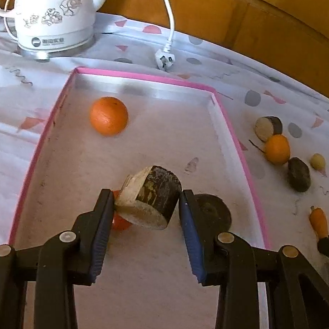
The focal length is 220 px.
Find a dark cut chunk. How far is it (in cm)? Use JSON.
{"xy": [153, 192], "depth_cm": 10.5}
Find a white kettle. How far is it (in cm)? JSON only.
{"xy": [54, 6], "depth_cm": 26.7}
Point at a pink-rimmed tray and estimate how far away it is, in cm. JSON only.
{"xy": [29, 174], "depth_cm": 14.9}
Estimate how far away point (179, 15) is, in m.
0.41
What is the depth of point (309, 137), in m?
0.32
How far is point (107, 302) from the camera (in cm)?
11.9
